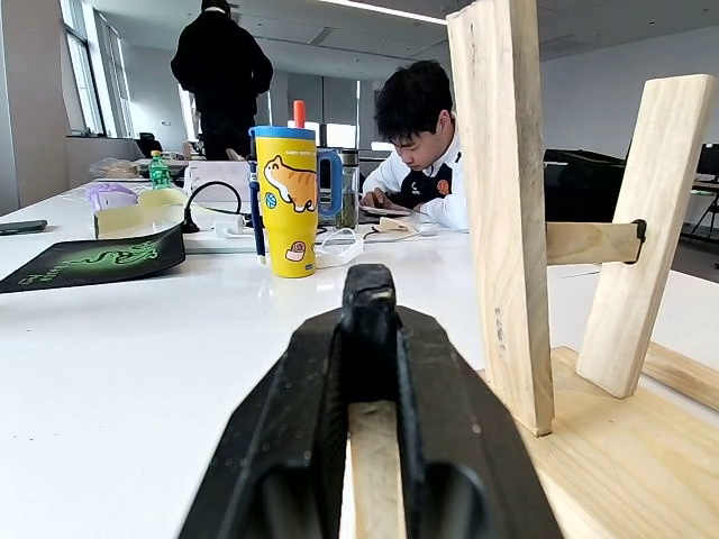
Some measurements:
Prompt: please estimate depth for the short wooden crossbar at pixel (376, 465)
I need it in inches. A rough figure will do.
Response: approximately 3 inches

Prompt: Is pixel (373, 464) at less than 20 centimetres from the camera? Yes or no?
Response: yes

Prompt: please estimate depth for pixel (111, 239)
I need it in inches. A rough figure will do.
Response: approximately 27 inches

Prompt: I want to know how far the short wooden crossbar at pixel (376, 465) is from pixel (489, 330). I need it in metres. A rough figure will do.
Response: approximately 0.14 metres

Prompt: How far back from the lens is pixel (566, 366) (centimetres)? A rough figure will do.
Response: approximately 27 centimetres

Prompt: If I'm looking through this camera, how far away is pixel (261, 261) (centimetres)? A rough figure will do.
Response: approximately 55 centimetres

